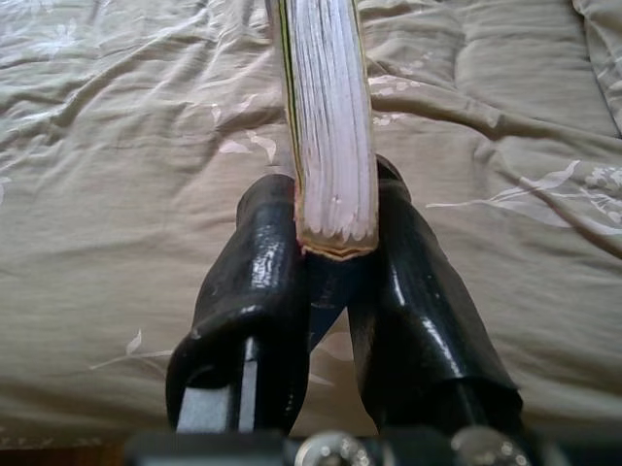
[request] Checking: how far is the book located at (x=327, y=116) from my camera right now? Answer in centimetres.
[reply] 6.3 cm
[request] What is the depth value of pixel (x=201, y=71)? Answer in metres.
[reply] 0.445 m
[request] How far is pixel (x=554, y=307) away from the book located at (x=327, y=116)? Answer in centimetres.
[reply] 31.7 cm
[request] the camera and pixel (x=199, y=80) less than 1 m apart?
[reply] yes
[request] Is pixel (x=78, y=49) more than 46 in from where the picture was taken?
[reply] no
